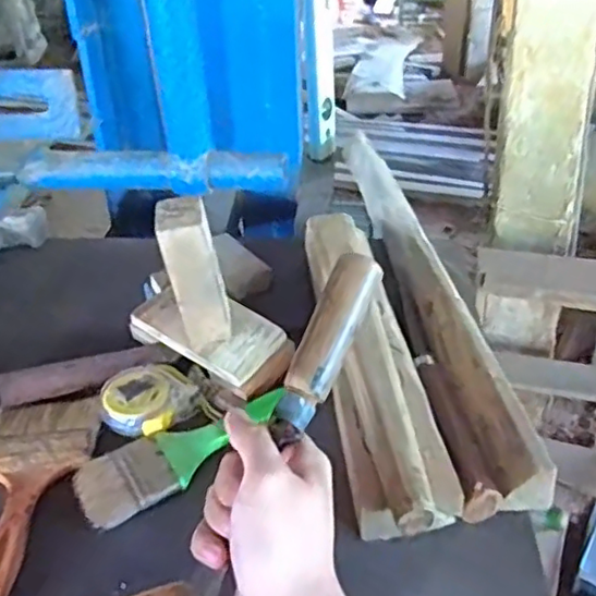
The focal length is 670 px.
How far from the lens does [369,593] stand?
17.78 inches

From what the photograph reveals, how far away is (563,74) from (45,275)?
2.946ft

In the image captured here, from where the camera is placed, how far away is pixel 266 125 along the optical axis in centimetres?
93.7

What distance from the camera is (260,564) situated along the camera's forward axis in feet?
1.157

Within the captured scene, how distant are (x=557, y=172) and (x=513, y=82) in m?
0.192

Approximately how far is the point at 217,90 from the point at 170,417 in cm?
53.4

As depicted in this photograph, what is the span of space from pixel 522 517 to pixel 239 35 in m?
0.689

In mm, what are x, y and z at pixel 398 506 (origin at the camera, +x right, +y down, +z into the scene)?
(65, 132, 438)

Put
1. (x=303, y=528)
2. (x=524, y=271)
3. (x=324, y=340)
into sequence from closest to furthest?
1. (x=303, y=528)
2. (x=324, y=340)
3. (x=524, y=271)

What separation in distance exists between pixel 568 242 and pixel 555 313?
0.176 meters

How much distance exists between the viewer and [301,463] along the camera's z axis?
0.394 m

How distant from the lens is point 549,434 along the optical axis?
5.241 feet

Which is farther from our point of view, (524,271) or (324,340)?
(524,271)

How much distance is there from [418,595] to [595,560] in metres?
0.984

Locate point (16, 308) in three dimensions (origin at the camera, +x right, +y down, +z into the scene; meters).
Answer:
(-0.300, 0.010, 0.730)

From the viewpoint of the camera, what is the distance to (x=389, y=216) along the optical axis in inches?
32.53

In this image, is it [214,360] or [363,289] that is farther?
[214,360]

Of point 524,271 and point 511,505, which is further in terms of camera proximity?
point 524,271

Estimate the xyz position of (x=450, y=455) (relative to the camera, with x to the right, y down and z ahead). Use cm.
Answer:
(11.4, 11.6, 50.4)

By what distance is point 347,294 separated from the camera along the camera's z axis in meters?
0.439

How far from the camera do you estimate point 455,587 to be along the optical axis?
1.499ft

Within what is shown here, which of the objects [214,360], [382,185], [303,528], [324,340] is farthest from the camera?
[382,185]

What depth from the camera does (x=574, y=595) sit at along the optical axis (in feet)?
3.994
